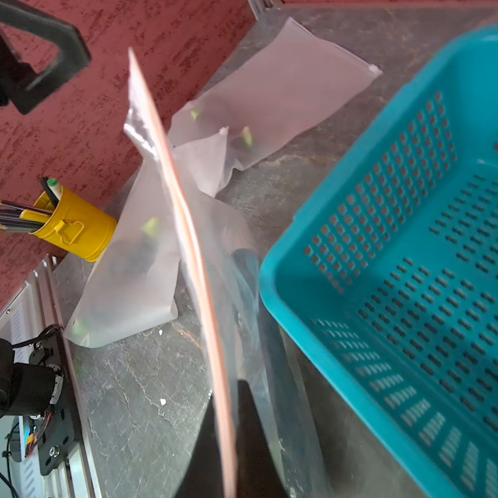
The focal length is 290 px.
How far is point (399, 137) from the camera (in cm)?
23.6
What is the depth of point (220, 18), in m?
0.64
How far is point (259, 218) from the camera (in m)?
0.39
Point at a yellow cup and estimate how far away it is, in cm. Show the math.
Location: (75, 229)
Edge pixels: (60, 246), (83, 200)
Apparent size = √((83 − 60)² + (246 − 200)²) = 51 px
True size ≈ 8.3 cm
Distance from the camera = focal length × true size ÷ apparent size = 290 × 8.3 ÷ 51 = 47.2 cm
